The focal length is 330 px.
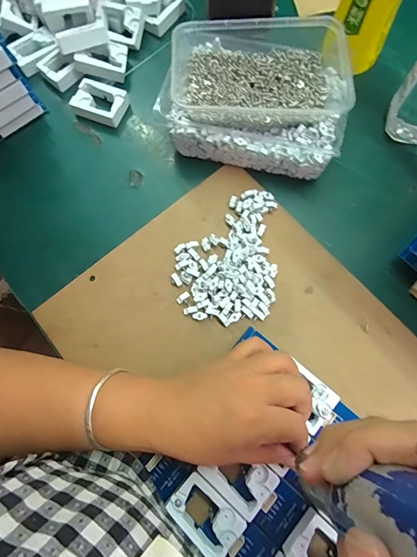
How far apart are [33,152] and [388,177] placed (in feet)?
1.30

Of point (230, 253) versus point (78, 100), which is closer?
point (230, 253)

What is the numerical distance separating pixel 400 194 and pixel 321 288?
138 mm

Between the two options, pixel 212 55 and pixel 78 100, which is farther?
pixel 78 100

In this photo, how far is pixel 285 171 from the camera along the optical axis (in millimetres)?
352

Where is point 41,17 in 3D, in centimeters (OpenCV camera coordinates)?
(-19.8, -31.0, 39.3)

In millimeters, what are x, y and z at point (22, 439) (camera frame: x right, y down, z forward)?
(-137, 118, 244)

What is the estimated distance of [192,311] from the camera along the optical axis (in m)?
0.32

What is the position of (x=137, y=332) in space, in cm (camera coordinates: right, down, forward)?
(-6.8, 5.2, 31.7)

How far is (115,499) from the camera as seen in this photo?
0.653ft

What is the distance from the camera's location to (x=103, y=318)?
1.053ft

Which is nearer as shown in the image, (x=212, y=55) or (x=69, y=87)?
(x=212, y=55)

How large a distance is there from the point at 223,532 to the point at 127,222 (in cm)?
28.8

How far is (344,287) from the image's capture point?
1.073ft

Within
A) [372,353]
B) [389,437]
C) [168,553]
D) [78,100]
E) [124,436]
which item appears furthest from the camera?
[78,100]

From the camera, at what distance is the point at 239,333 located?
31.3 centimetres

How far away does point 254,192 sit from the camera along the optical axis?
0.35m

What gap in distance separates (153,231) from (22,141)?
0.655ft

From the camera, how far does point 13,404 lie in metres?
0.25

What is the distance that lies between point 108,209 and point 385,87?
35.3cm

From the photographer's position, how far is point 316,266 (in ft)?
1.10

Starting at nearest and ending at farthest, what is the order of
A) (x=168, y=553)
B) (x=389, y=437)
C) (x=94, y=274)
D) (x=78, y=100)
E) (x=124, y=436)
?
(x=389, y=437)
(x=168, y=553)
(x=124, y=436)
(x=94, y=274)
(x=78, y=100)

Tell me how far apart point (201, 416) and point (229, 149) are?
25.2cm
